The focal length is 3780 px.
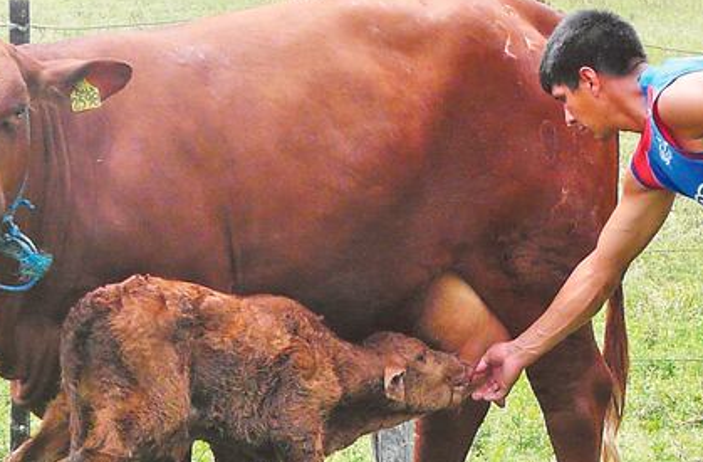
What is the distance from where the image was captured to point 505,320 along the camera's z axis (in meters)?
16.1

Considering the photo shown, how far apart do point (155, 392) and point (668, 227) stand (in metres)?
21.8

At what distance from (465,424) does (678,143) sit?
169 inches

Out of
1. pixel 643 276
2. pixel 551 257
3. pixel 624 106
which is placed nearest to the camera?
pixel 624 106

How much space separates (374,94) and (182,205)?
4.10ft

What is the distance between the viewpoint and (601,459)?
1699 centimetres

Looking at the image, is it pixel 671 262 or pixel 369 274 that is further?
pixel 671 262

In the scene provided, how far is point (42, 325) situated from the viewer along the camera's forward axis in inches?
560

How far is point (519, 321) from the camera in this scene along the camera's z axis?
52.8ft

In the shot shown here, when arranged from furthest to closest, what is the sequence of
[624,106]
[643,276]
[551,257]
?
[643,276]
[551,257]
[624,106]

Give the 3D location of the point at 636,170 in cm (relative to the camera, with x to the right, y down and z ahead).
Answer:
(104, -22, 1375)

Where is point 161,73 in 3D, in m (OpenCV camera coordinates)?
(-0.74, -0.62, 14.82)

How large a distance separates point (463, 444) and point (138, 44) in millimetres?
2963

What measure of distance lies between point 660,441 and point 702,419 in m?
0.77

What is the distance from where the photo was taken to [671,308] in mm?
28587

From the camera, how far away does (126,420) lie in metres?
13.2

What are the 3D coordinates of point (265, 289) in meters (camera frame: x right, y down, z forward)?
(-0.34, 0.23, 14.87)

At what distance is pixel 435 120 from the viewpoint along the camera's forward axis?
1550 centimetres

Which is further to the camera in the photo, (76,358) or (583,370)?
(583,370)

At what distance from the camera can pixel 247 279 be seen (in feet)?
48.6

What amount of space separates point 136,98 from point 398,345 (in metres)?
1.55

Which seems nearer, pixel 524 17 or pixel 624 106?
pixel 624 106

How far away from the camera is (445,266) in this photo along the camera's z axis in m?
15.7
